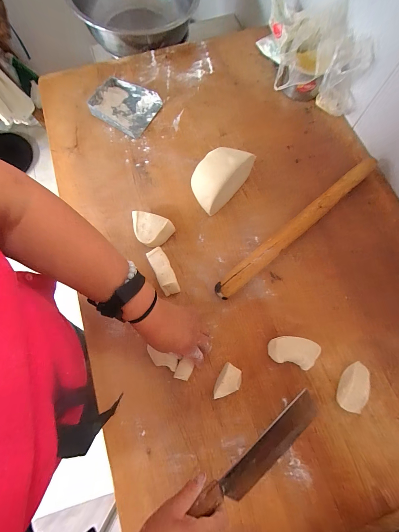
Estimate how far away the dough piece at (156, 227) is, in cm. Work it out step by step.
Edges: (133, 229), (175, 229)
Physical size ≈ 9.0 cm
Size in pixels = 175 − 133 = 42 px
Focal length ≈ 240 px
Distance = focal length × physical size ÷ size in pixels = 240 × 9.0 ÷ 42 = 51.4 cm
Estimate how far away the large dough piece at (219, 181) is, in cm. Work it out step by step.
Edges: (251, 153), (201, 208)
Physical size ≈ 16.4 cm
Size in pixels = √((251 − 201)² + (208 − 153)²) = 74 px
Distance = focal length × physical size ÷ size in pixels = 240 × 16.4 ÷ 74 = 53.2 cm
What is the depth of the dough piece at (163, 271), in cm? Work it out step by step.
Edges: (153, 248), (174, 294)
Physical size ≈ 10.2 cm
Size in pixels = √((174 − 153)² + (294 − 248)²) = 51 px
Distance = focal length × physical size ÷ size in pixels = 240 × 10.2 ÷ 51 = 48.0 cm
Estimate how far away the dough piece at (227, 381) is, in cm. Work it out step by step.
Edges: (232, 364), (214, 399)
Physical size ≈ 7.2 cm
Size in pixels = √((232 − 214)² + (399 − 364)²) = 39 px
Distance = focal length × physical size ÷ size in pixels = 240 × 7.2 ÷ 39 = 44.3 cm
